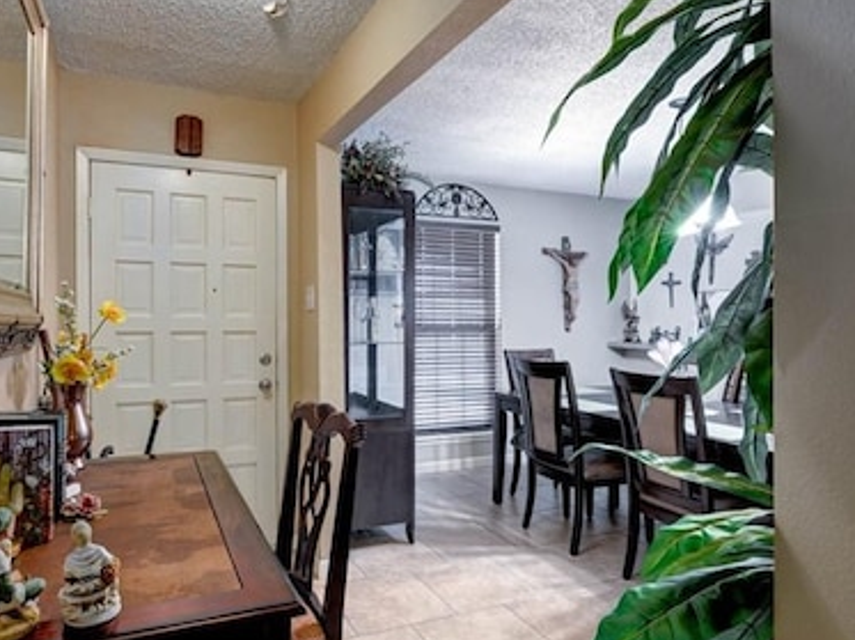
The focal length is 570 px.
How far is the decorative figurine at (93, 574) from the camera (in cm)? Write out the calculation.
Edges: (83, 519), (83, 629)
Real size ≈ 16.8 cm
Size in pixels = 629 - 519 = 110 px
Depth = focal length * real size / size in pixels = 570 * 16.8 / 110 = 87.1 cm
